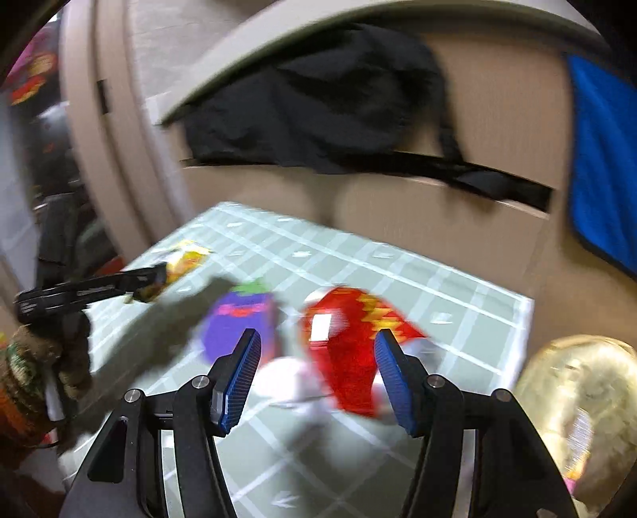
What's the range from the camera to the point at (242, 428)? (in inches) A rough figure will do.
around 6 inches
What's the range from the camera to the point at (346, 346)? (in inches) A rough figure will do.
around 6 inches
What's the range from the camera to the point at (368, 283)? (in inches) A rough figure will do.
around 10 inches
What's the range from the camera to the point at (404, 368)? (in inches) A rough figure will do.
around 3 inches
